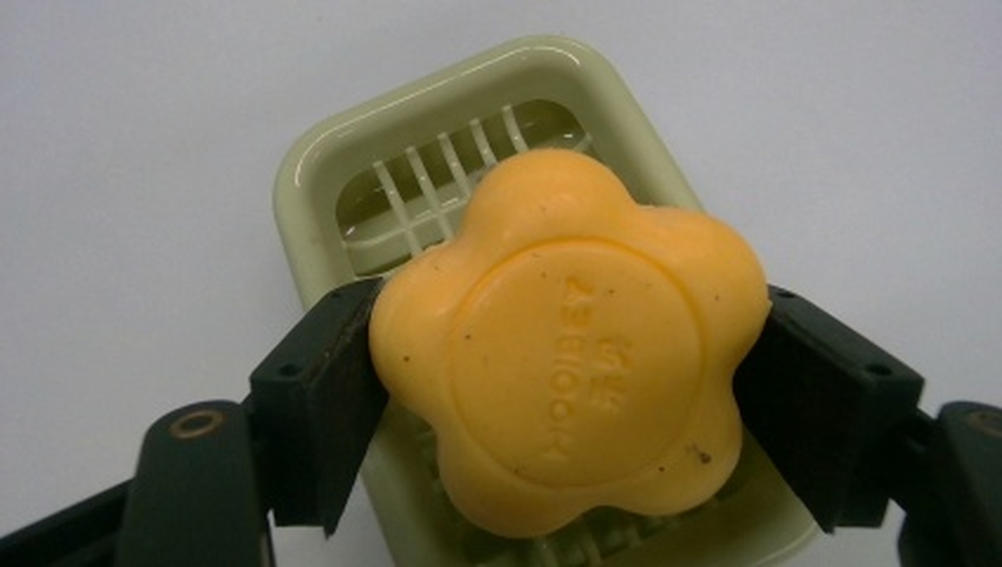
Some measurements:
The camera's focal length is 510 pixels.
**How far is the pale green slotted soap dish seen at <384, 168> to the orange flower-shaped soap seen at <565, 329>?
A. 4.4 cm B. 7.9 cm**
B

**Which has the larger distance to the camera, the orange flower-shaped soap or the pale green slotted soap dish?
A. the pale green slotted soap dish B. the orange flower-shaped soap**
A

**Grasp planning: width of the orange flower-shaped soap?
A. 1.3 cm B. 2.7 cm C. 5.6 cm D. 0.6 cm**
C

